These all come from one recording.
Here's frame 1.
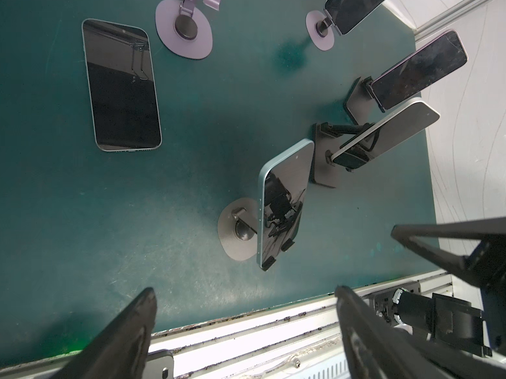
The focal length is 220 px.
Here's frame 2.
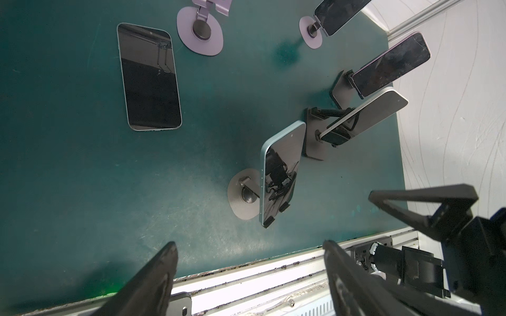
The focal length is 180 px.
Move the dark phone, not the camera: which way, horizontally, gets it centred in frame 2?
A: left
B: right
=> A
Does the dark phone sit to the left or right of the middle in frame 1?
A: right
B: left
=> A
